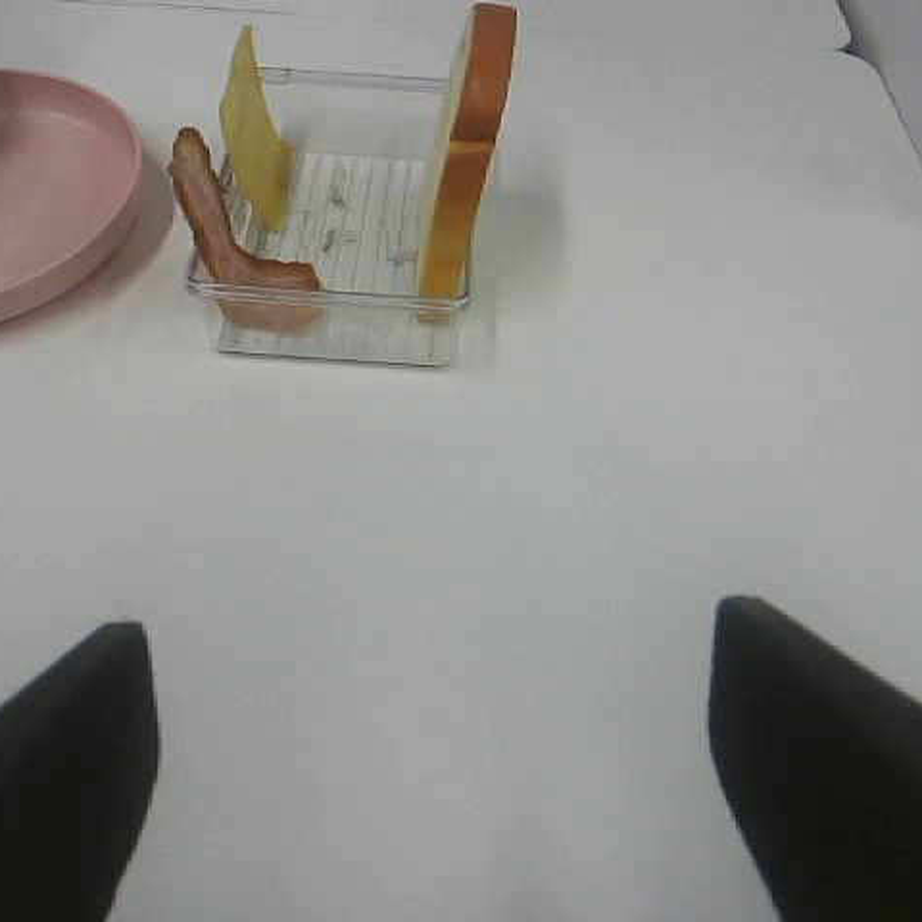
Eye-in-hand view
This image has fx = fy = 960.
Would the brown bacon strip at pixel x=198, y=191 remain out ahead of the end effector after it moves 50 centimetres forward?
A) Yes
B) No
B) No
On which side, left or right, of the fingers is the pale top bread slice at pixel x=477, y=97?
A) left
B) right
B) right
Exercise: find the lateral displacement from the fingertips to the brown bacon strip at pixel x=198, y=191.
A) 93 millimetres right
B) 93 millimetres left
B) 93 millimetres left
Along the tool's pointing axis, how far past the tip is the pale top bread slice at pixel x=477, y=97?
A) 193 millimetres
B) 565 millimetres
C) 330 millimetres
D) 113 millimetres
C) 330 millimetres
